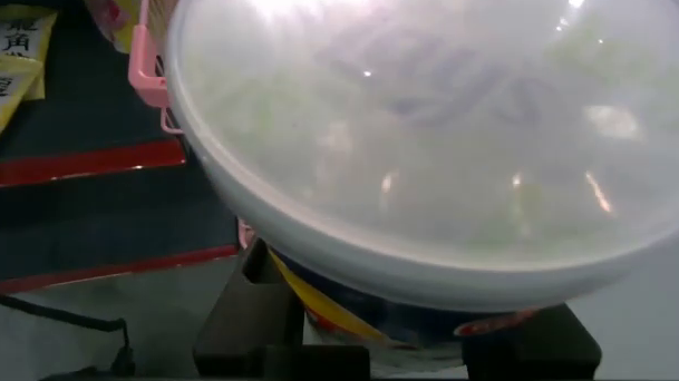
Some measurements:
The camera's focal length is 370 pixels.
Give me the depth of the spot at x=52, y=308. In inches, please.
Approximately 36 inches.

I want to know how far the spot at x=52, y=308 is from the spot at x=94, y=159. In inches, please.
Roughly 23 inches in a straight line.

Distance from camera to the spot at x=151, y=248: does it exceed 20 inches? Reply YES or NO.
YES

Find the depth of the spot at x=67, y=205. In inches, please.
I'd say 35 inches.

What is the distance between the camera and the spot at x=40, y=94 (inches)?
Approximately 22 inches.

